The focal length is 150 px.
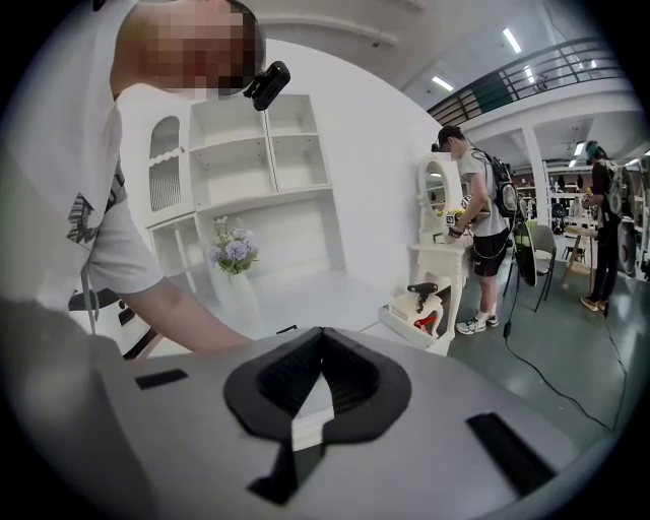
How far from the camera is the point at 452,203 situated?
1377 mm

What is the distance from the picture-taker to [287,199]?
0.87 m

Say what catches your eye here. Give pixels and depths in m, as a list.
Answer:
- flowers (234, 249): 0.413 m

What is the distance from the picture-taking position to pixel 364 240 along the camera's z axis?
1133 mm

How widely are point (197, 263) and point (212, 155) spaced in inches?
25.36

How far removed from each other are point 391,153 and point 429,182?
19.01 inches

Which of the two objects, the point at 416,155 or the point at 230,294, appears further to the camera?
the point at 416,155

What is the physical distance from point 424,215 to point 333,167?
35.43 inches

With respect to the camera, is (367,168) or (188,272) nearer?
(188,272)

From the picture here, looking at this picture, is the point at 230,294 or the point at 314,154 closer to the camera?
the point at 230,294

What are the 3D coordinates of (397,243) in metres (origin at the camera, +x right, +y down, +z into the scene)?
(0.612, -0.114, 1.246)

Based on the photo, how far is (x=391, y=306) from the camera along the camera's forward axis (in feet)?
1.92

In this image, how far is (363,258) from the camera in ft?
3.77

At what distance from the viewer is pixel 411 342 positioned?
0.43m

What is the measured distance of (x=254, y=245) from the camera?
18.44 inches

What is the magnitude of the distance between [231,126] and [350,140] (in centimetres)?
85.8

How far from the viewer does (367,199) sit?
110.4 cm

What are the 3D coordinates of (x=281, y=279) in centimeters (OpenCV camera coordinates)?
(-28.9, 15.3, 98.5)
